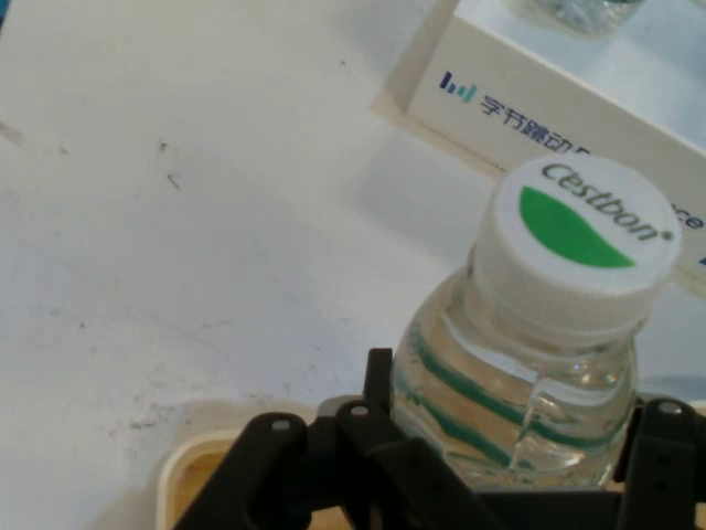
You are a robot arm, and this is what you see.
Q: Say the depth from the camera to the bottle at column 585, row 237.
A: about 12.5 centimeters
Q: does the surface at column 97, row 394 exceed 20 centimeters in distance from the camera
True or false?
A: true
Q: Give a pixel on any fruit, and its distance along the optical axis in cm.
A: not in frame
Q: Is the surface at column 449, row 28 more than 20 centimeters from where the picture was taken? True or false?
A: true
